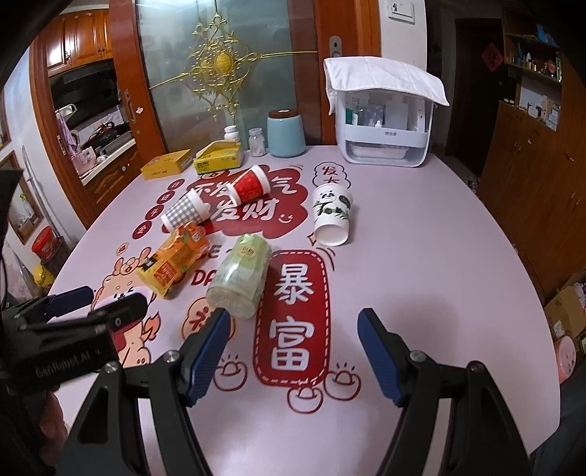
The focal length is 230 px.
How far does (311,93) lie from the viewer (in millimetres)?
579

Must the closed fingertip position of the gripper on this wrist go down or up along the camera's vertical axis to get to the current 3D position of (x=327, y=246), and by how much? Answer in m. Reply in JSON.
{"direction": "up", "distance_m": 0.046}

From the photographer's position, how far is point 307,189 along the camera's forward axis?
481 mm

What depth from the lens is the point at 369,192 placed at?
0.46m

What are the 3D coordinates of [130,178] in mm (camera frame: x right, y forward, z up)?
(-1291, 1348, 579)

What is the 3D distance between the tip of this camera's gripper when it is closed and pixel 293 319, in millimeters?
155

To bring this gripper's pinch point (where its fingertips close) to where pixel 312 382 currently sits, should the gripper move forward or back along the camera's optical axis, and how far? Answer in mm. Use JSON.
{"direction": "forward", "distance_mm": 90}

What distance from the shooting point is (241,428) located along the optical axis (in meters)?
0.18

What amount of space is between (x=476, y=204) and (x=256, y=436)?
2.103 ft

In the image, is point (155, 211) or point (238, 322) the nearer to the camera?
point (238, 322)

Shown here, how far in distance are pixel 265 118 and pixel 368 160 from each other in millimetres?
373

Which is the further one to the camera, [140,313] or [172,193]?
[172,193]

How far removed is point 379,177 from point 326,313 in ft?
1.28

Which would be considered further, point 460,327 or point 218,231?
point 218,231

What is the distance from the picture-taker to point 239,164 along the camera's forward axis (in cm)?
59.1

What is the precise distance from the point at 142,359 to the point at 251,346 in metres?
0.17

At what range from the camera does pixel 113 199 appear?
1194 mm

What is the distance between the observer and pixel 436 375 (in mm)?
62

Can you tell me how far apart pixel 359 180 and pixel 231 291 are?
1.321ft

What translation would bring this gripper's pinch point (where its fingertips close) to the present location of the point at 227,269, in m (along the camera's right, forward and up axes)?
(-0.079, 0.128, 0.016)

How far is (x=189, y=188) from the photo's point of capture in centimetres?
54.9

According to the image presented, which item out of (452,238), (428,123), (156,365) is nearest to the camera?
(156,365)

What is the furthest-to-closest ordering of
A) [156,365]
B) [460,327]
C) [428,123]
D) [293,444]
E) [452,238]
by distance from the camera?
[428,123], [452,238], [460,327], [293,444], [156,365]

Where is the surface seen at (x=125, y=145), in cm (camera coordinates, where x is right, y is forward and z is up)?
(-130.3, 121.4, 82.1)

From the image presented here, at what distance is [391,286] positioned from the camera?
0.974ft

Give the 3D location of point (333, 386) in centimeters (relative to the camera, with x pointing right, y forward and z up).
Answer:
(4.3, 21.3, -14.9)

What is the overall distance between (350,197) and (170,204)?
43.4 centimetres
